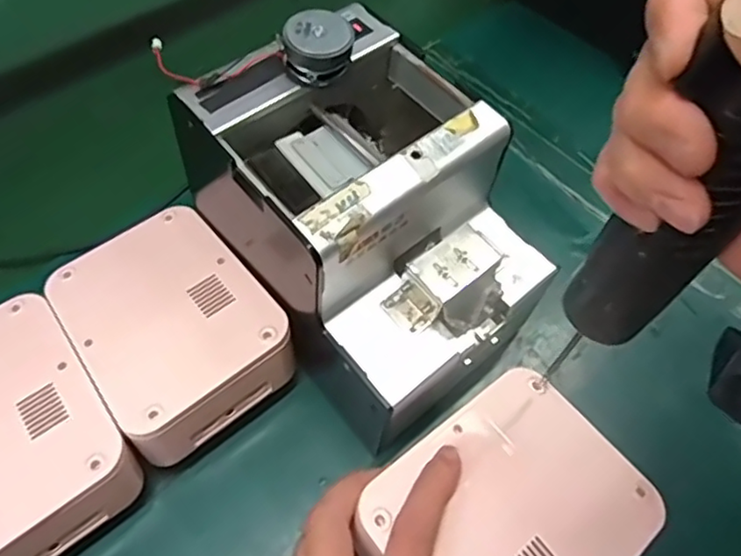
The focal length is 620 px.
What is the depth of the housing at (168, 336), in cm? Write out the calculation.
Edge pixels: (117, 234), (230, 424)
Physical size ≈ 12.5 cm
Apparent size = √((230 - 117)² + (424 - 234)²) = 221 px
Distance = focal length · physical size / apparent size = 620 · 12.5 / 221 = 35.1 cm
